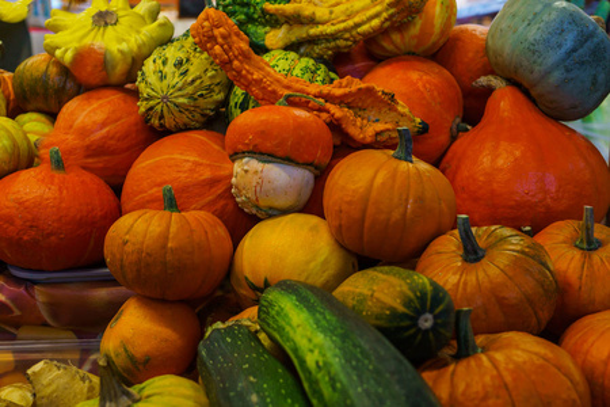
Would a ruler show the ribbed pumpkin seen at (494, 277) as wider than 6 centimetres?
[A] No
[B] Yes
B
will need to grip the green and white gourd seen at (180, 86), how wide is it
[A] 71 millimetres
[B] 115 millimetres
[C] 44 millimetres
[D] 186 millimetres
B
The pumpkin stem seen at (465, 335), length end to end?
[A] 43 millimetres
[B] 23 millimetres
A
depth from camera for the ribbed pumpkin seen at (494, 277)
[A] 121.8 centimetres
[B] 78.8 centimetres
B
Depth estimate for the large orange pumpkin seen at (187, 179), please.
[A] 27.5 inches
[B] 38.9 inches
B
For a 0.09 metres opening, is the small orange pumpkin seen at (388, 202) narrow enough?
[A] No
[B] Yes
A
